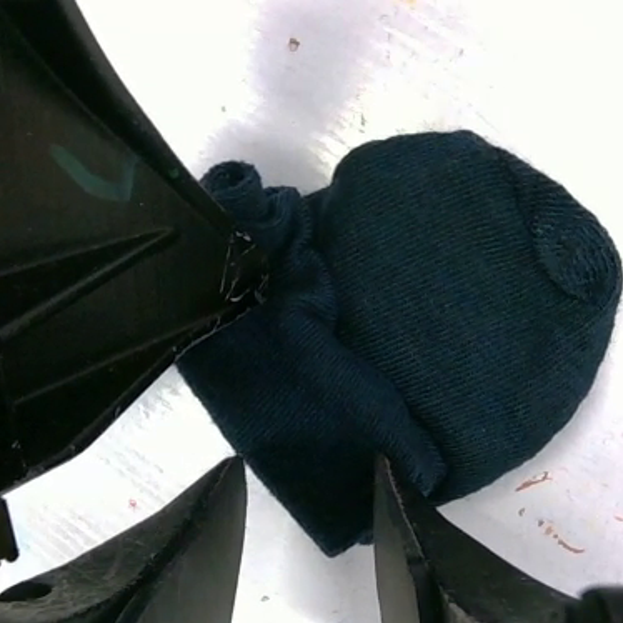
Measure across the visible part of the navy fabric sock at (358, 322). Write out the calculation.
True size ≈ 9.7 cm
Edge pixels: (198, 396), (592, 215)
Apparent size = √((592 − 198)² + (396 − 215)²) = 434 px
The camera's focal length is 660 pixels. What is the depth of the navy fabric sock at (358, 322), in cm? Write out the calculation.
Depth = focal length × true size / apparent size = 660 × 9.7 / 434 = 14.8 cm
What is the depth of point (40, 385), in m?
0.102
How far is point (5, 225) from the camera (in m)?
0.091
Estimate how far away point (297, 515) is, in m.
0.157
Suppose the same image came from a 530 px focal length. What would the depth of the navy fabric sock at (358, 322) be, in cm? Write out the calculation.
Depth = focal length × true size / apparent size = 530 × 9.7 / 434 = 11.8 cm
